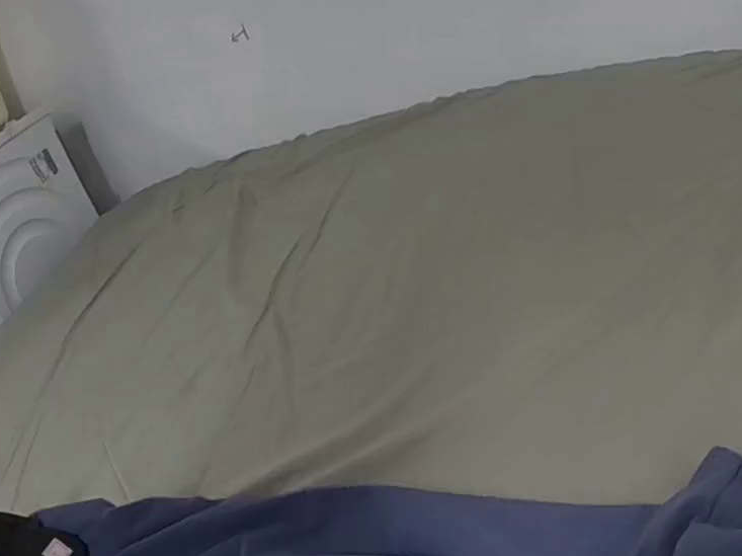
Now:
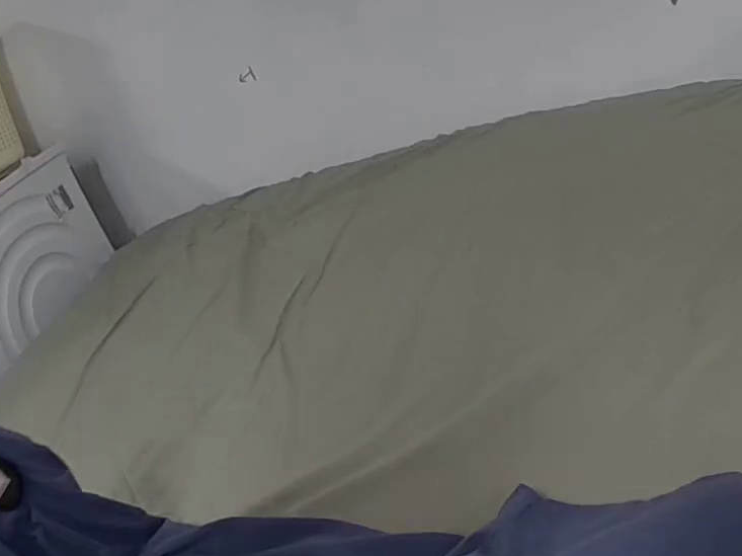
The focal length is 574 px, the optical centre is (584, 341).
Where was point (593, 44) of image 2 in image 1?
[600, 9]
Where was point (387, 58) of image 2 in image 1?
[385, 18]
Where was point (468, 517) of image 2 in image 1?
[478, 500]
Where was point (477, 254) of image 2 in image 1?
[485, 218]
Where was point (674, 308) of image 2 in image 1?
[702, 278]
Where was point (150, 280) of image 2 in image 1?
[135, 245]
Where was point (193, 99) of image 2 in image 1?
[183, 60]
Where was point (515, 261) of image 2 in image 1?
[527, 226]
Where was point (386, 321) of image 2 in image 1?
[389, 287]
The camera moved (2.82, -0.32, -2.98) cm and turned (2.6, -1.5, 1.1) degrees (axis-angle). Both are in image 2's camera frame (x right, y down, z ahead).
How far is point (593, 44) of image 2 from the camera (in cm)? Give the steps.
Match in image 1: (600, 9)
Lens distortion: too large to triangulate
Depth ~ 110.4 cm
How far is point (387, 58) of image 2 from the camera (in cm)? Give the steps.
Match in image 1: (385, 18)
Lens distortion: too large to triangulate
Depth ~ 111.5 cm
